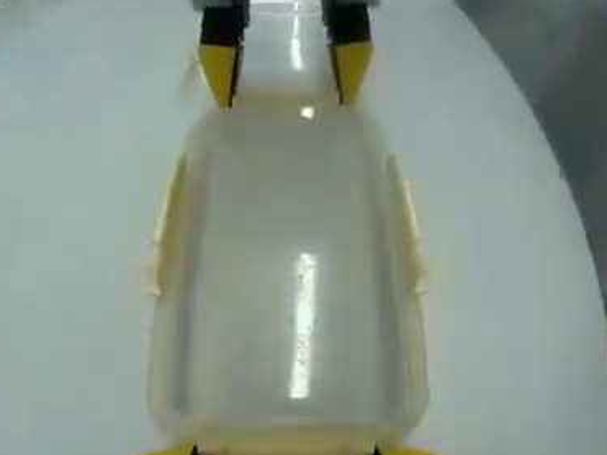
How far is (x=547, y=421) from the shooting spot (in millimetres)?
134

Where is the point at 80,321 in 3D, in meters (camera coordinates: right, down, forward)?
(-0.115, 0.045, 0.147)

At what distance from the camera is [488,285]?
0.171 m

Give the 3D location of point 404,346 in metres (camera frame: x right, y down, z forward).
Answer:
(0.047, 0.052, 0.146)

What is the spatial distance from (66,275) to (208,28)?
0.158 meters

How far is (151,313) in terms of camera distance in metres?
0.152

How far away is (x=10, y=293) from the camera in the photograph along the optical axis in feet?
0.496

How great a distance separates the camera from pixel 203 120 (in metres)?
0.218

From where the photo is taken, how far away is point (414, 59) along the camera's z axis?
27.5cm

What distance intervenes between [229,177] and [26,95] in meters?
0.268

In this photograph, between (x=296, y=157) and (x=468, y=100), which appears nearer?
(x=296, y=157)

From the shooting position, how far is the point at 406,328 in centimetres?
15.0

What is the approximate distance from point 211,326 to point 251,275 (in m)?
0.029

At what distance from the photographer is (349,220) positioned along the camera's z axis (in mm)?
180

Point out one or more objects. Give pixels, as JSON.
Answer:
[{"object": "clear plastic food container", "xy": [287, 283]}]

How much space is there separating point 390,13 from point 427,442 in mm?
391

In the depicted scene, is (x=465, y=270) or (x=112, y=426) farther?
(x=465, y=270)

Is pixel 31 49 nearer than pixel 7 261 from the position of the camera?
No
